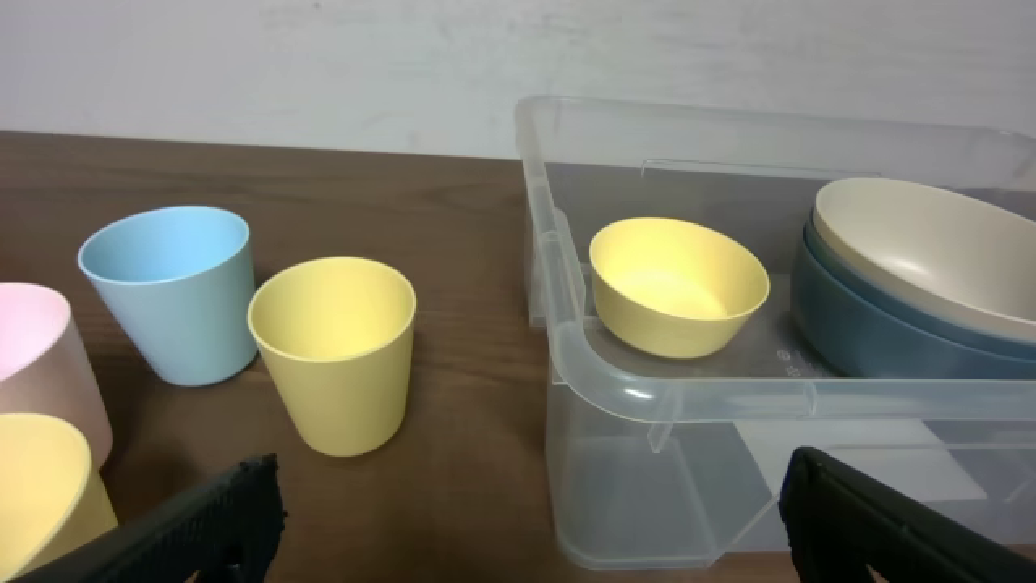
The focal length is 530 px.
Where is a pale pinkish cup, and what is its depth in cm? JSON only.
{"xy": [49, 382], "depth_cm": 21.2}
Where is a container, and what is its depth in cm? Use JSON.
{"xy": [627, 395], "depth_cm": 15.5}
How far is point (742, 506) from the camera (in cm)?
21.2
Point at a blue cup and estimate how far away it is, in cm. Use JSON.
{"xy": [167, 259], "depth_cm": 31.0}
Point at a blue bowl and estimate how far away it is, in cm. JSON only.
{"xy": [868, 342], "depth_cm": 30.9}
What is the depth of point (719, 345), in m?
0.342
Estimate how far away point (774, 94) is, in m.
0.574
